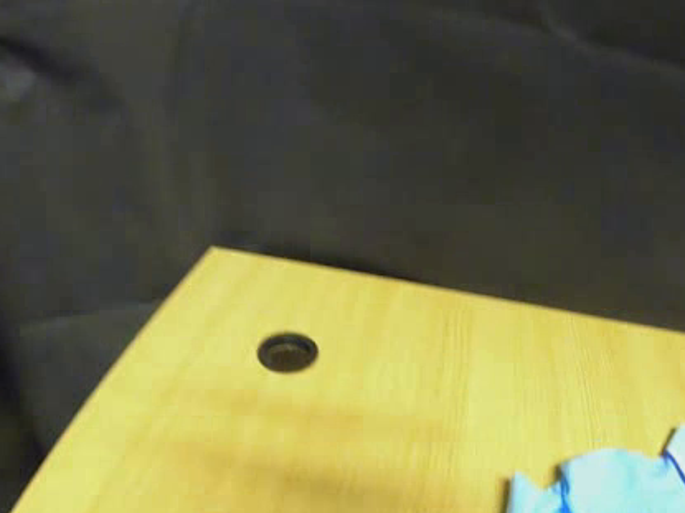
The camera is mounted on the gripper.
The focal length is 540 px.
Prompt: How far from the camera would you say the spot at pixel (4,165) is? (Unit: inches)
Response: Roughly 17.6 inches.

Prompt: Judging from the image, how far is the spot at pixel (426,340) from the spot at pixel (413,230)? (Unit: inches)
Response: Roughly 4.9 inches.

Prompt: Estimate depth: the spot at pixel (335,157). (Unit: inches)
Response: Roughly 19.4 inches.

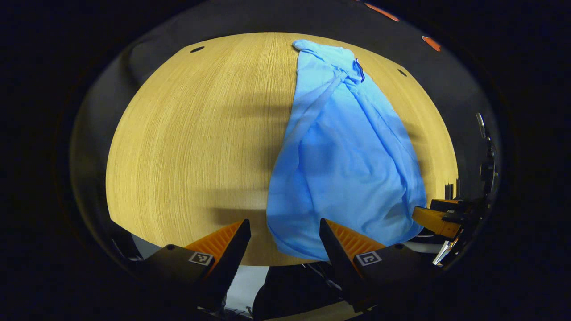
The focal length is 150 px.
Prompt: How far from the camera would you say the spot at pixel (217,103) is? (Unit: inches)
Response: Roughly 8.0 inches.

Prompt: Judging from the image, how far is the spot at pixel (217,104) from the spot at pixel (313,142)? (Unit: inches)
Response: Roughly 6.9 inches.

Prompt: Estimate depth: the spot at pixel (261,124). (Unit: inches)
Response: Roughly 7.8 inches.

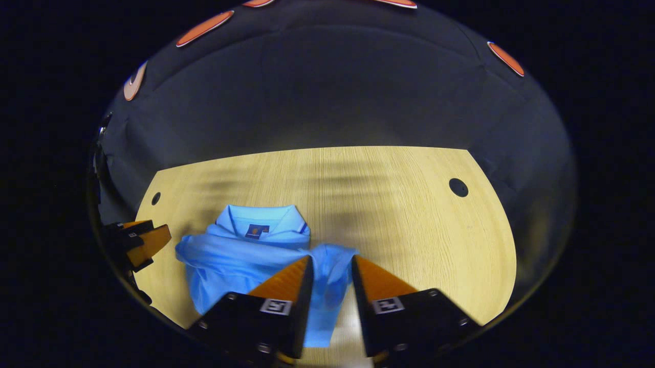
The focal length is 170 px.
Prompt: How far from the camera would you say the spot at pixel (264,212) is? (Unit: inches)
Response: Roughly 11.1 inches.

Prompt: Judging from the image, how far is the spot at pixel (401,201) from the spot at pixel (318,193)? (Unit: inches)
Response: Roughly 6.3 inches.

Prompt: Estimate depth: the spot at pixel (222,271). (Unit: inches)
Response: Roughly 7.6 inches.

